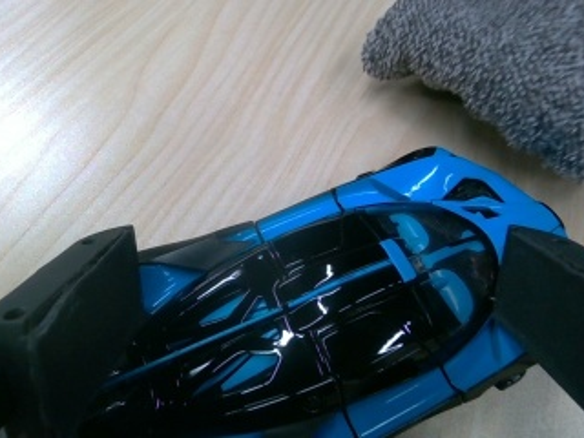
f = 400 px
How big is the depth gap between the point at (530, 190) and the point at (561, 139)? Tell me briefly. Answer: Roughly 2.2 centimeters farther from the camera.
How big is the depth gap between the point at (546, 72) and the point at (134, 302)? Tell me briefly. Answer: Roughly 4.6 centimeters farther from the camera.
How big is the depth gap between the point at (566, 33) and the point at (369, 382)? Tell me briefly. Answer: Roughly 4.7 centimeters farther from the camera.
Depth to the point at (544, 344), please. Tell me briefly. Answer: Estimated at 7.7 centimeters.
